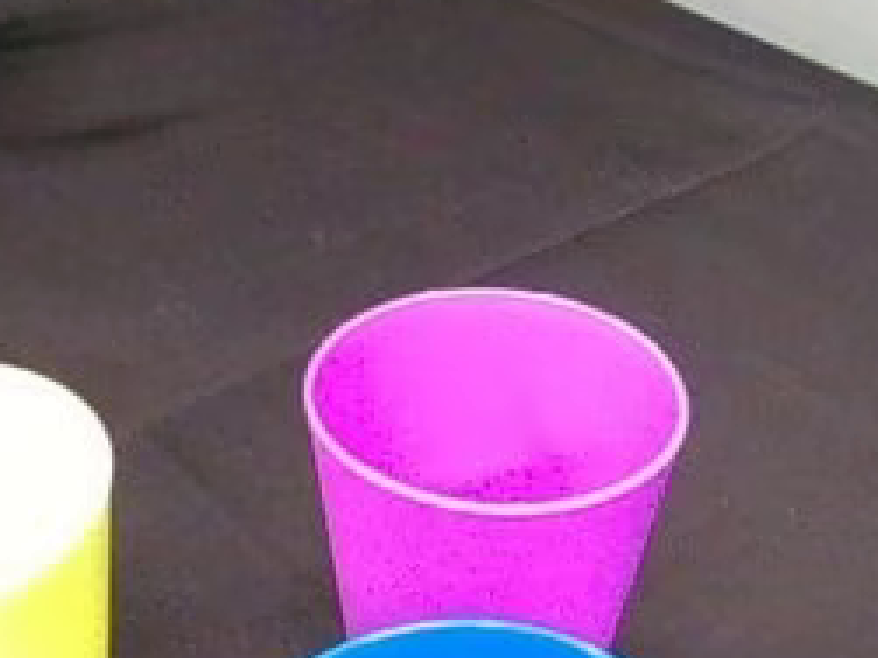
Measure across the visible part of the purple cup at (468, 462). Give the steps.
Actual size ≈ 5.5 cm
Opposite edges: (315, 454), (668, 473)
Size in the image = √((668 − 315)² + (473 − 454)²) = 354 px
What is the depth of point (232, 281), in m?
0.410
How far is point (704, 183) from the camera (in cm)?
46.6
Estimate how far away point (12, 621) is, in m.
0.193
